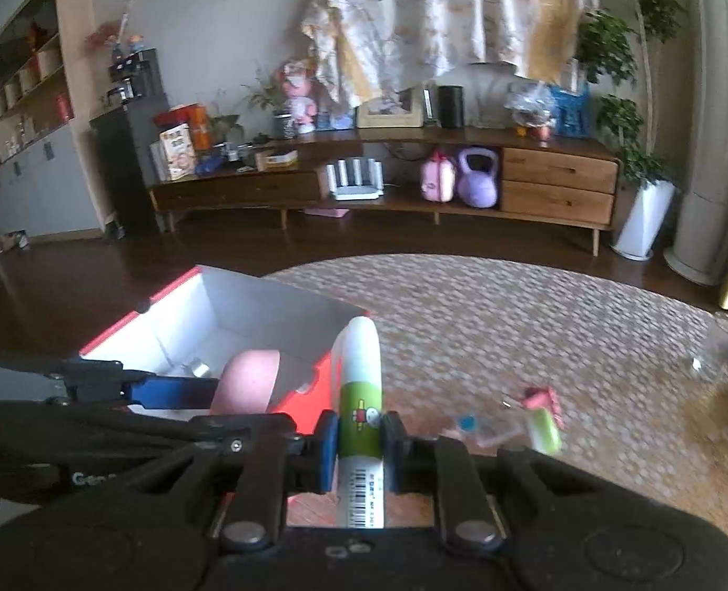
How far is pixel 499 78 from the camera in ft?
5.296

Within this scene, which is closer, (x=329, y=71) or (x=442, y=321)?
(x=442, y=321)

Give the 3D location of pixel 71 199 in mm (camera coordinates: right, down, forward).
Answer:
(-2365, -840, 2473)

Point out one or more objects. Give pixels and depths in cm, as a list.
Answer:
- table (528, 326): 50.3 cm
- green-capped jar (541, 429): 29.0 cm

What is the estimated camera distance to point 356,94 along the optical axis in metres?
1.757

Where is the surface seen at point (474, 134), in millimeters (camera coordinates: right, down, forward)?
(493, -732, 1620)

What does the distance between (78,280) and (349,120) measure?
192.6 centimetres

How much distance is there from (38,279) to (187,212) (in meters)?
1.330

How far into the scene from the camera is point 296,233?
2060 millimetres

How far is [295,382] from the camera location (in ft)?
1.487

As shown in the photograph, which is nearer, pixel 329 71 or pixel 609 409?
pixel 609 409

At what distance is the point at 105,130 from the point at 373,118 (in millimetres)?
1743

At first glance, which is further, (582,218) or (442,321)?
(582,218)

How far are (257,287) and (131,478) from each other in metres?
0.409

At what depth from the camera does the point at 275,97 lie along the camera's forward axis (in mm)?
1893

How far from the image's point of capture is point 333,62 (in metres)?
1.679

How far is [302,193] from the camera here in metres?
1.918

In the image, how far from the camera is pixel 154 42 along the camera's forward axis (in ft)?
6.309
